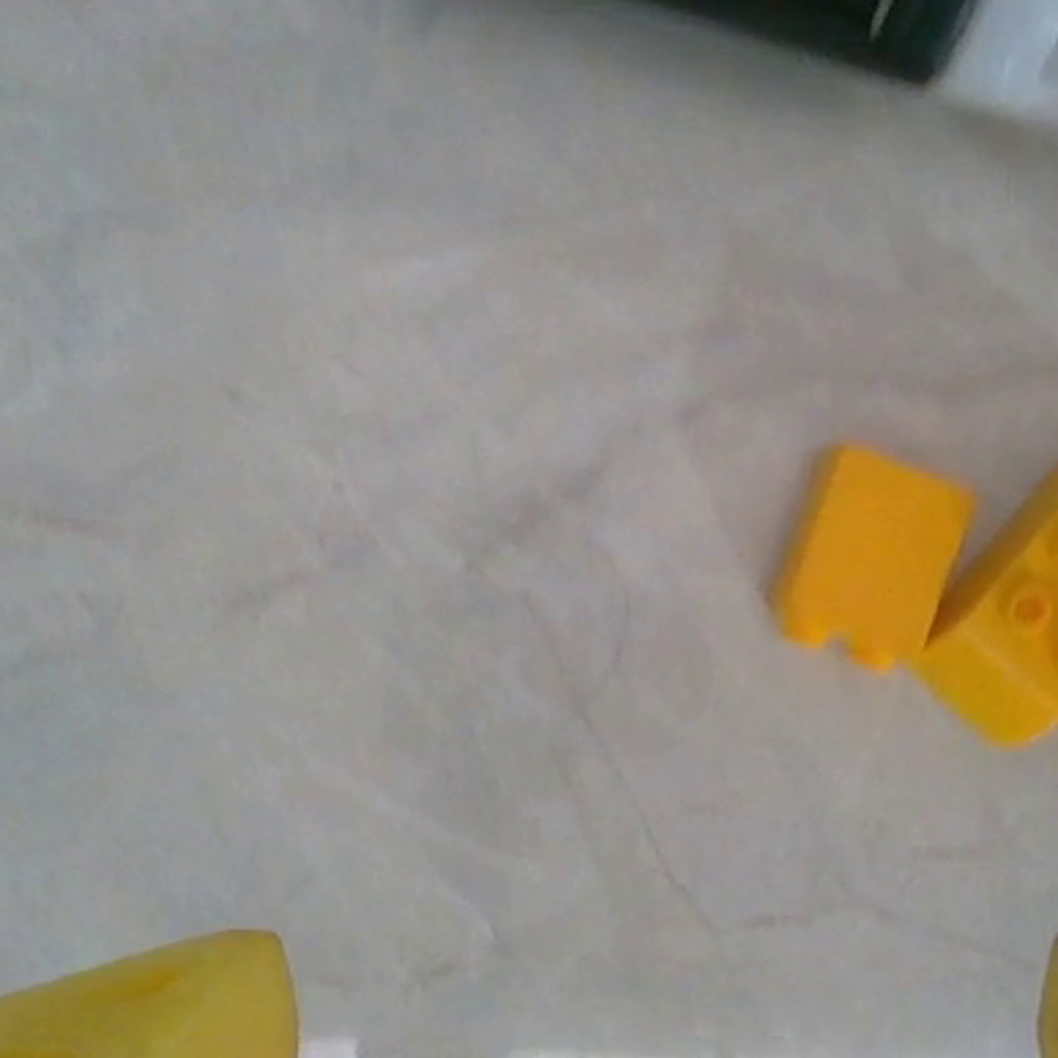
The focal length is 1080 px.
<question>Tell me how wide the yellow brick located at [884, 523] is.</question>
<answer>Approximately 1.3 inches</answer>
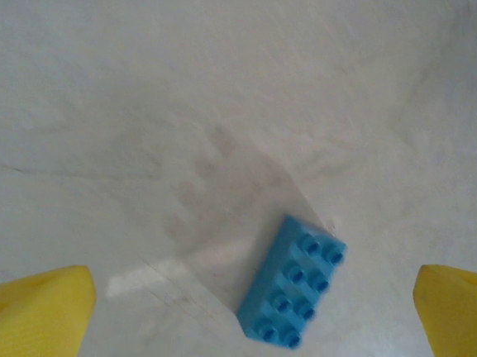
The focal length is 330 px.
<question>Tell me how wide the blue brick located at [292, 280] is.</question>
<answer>Approximately 1.4 inches</answer>
